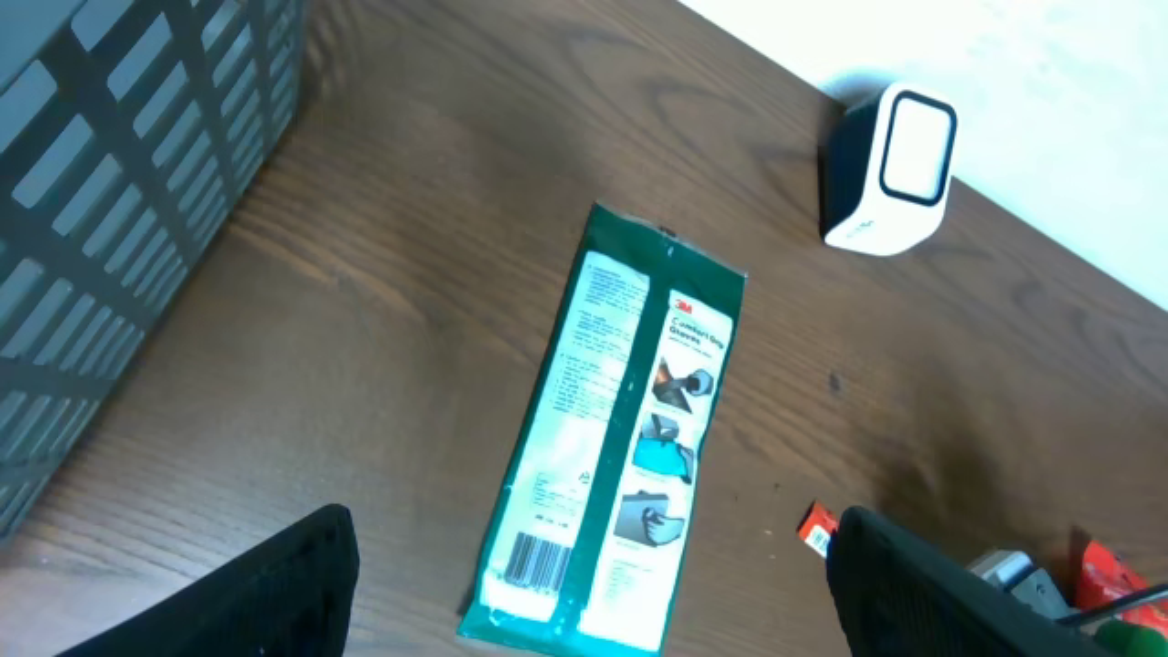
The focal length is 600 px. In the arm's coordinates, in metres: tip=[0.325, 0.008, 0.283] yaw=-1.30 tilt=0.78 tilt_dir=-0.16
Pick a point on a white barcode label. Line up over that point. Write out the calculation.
White barcode label: at (537, 564)
Spot straight below the gripper: (400, 488)
Gap right in the picture: about 0.084 m
Gap up in the picture: about -0.044 m
Picture right, in the arm's axes = (cos(yaw), sin(yaw)) = (cos(-1.30), sin(-1.30)) = (0.267, -0.964)
Picture up, in the arm's axes = (-sin(yaw), cos(yaw)) = (0.964, 0.267)
Move = gap right * picture right + gap up * picture up = 0.084 * (0.267, -0.964) + (-0.044) * (0.964, 0.267) = (-0.020, -0.093) m
New position = tip + move = (0.325, 0.008) + (-0.020, -0.093) = (0.305, -0.085) m
Distance to move = sqrt((-0.020)^2 + (-0.093)^2) = 0.095 m
Lined up already (within 0.02 m)? 0.095 >= 0.02, so no
